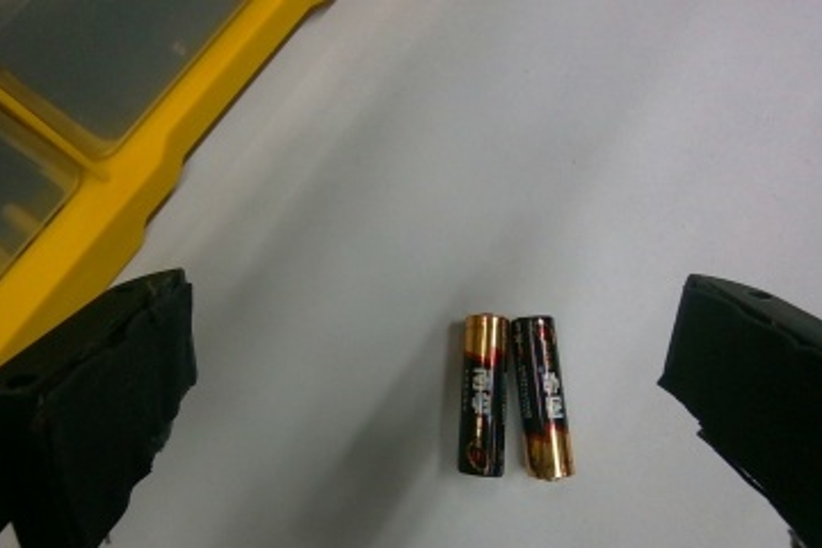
length the small dark battery at (x=485, y=325) please
I need it in inches.
1.9
Estimate the small dark battery at (x=485, y=325)'s real width, not how big it looks in the image. I need it in inches.
0.5
